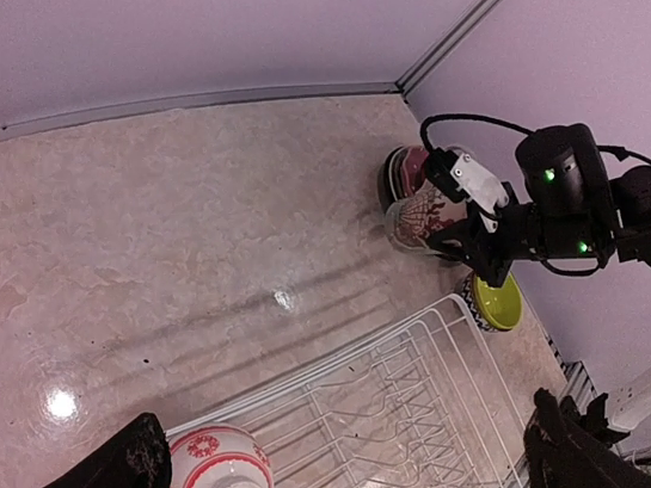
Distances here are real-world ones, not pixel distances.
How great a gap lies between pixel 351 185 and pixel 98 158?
0.371 m

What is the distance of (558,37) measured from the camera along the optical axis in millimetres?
635

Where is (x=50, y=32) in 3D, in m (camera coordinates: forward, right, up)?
(0.344, -0.295, 0.221)

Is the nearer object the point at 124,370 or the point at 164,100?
the point at 124,370

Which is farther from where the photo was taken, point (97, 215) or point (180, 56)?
point (180, 56)

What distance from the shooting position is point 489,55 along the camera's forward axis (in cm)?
75.1

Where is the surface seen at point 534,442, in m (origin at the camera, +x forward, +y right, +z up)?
(0.089, 0.052, -0.050)

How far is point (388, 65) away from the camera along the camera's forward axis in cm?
80.7

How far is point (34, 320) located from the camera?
34.1 cm

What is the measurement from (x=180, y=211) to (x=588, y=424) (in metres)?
0.707

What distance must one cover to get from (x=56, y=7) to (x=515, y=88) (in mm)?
773

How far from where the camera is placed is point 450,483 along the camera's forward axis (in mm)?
492

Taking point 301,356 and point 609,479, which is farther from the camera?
point 301,356

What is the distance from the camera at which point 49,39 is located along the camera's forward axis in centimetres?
35.1

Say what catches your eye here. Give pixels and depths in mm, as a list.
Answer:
- plates (404, 170): 642 mm
- tall floral cup (421, 224): 508 mm
- red-patterned bowl (221, 480): 290 mm

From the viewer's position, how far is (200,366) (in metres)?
0.413

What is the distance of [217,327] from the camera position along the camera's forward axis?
443 mm

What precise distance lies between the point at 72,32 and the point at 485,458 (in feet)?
2.528
